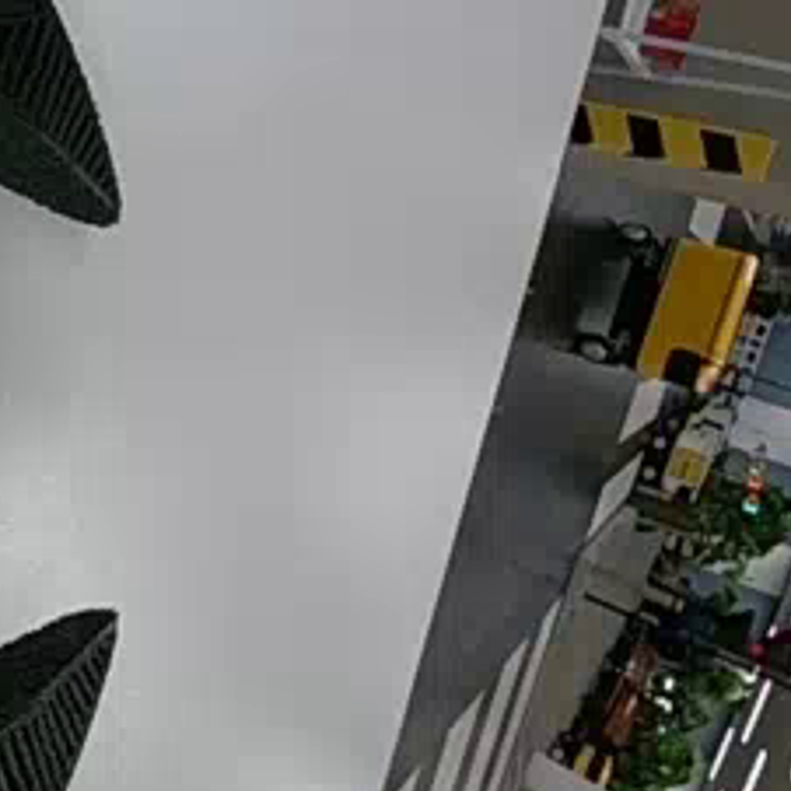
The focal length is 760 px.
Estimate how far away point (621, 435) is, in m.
6.476
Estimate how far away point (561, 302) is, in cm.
357.9
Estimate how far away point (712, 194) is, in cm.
238.4
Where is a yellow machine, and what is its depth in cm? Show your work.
Location: (705, 271)
Edges: (677, 379), (717, 249)
Apparent size = √((717 - 677)² + (379 - 249)²) = 136 px
Actual size ≈ 67.2 cm
Distance = focal length × actual size / apparent size = 760 × 67.2 / 136 = 375.5 cm
